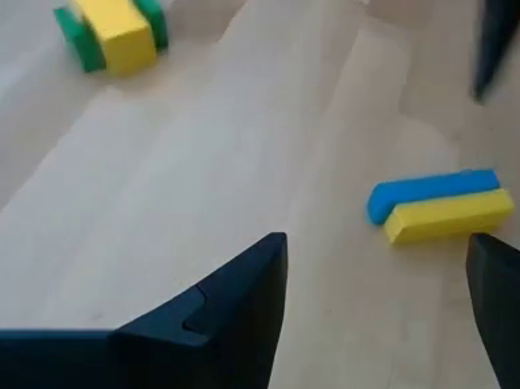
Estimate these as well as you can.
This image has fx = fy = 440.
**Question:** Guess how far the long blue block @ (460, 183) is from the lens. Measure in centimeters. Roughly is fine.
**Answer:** 25 cm

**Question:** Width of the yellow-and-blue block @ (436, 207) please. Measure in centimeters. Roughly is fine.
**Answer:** 3 cm

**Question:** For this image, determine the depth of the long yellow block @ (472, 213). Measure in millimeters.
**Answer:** 243 mm

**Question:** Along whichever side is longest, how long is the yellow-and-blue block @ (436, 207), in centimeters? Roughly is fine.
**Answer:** 8 cm

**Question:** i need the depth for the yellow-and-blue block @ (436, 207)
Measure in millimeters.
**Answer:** 241 mm

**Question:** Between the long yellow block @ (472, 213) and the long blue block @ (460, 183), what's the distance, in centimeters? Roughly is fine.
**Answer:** 2 cm

